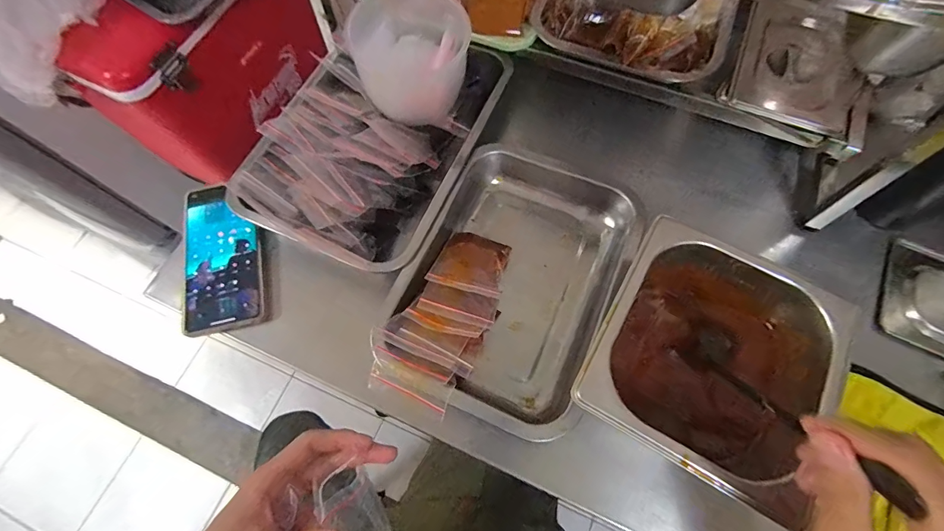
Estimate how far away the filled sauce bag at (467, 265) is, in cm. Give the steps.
Opposite edges: (427, 272), (500, 293)
Physical size across the view ≈ 7.4 cm
Size in pixels = √((500 − 427)² + (293 − 272)²) = 76 px
Focal length ≈ 420 px
Depth = focal length × physical size / size in pixels = 420 × 7.4 / 76 = 40.9 cm
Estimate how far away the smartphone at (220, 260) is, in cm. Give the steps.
Opposite edges: (224, 186), (224, 331)
Physical size across the view ≈ 15.0 cm
Size in pixels = 331 − 186 = 145 px
Depth = focal length × physical size / size in pixels = 420 × 15.0 / 145 = 43.4 cm
